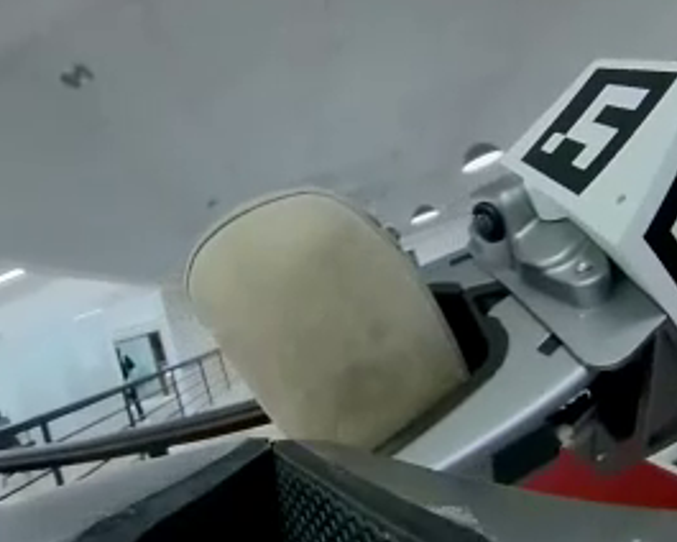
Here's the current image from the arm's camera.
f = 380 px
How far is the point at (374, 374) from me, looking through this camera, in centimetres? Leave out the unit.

13.1

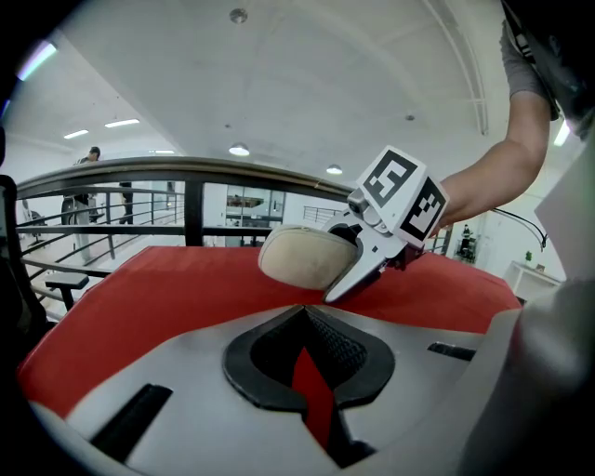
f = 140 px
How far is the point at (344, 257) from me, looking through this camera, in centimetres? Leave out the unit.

15.7

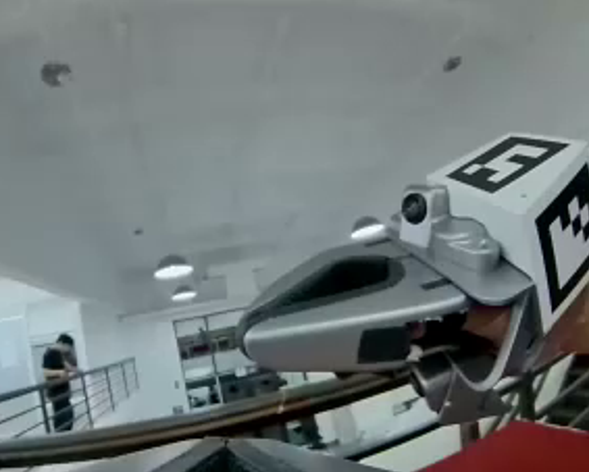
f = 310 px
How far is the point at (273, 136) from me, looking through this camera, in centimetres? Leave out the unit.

442.3

